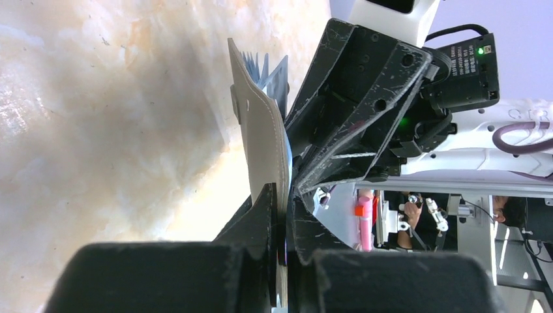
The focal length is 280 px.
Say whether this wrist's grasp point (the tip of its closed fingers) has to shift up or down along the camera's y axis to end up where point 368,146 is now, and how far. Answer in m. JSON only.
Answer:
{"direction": "up", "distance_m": 0.027}

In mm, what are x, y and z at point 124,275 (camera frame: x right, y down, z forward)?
(-18, 13, 31)

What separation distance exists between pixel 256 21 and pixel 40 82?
0.809 ft

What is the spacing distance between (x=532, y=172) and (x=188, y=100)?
0.45 m

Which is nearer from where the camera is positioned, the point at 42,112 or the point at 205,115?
the point at 42,112

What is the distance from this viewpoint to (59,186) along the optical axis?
14.5 centimetres

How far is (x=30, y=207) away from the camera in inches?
5.29

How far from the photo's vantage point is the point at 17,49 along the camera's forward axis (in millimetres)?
130

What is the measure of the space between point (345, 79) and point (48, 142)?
188mm

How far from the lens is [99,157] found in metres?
0.16

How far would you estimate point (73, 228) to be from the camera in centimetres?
15.1

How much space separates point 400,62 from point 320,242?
151 mm

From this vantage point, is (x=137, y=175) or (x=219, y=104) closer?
(x=137, y=175)

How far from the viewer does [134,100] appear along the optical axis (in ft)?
0.61

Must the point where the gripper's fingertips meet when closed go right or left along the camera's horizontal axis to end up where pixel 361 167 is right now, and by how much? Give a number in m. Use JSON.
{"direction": "right", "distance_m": 0.063}

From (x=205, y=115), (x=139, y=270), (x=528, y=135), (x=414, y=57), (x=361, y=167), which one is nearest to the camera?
(x=139, y=270)

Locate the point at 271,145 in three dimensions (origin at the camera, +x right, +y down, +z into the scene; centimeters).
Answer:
(-0.4, -0.5, 13.3)

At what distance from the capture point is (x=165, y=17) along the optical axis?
0.685ft

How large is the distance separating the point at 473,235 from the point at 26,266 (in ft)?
3.82

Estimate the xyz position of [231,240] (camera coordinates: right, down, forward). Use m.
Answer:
(-0.014, 0.023, 0.078)

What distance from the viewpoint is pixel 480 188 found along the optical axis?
75.9 cm

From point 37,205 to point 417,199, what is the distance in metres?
1.50

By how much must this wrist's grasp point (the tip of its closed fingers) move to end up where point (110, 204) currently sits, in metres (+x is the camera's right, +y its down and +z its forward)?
(-0.104, 0.010, 0.021)

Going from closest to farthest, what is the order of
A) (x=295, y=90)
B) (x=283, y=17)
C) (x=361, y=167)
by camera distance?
(x=361, y=167) < (x=283, y=17) < (x=295, y=90)

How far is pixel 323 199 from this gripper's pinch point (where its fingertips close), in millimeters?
438

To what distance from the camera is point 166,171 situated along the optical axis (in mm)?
210

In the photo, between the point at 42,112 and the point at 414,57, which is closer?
the point at 42,112
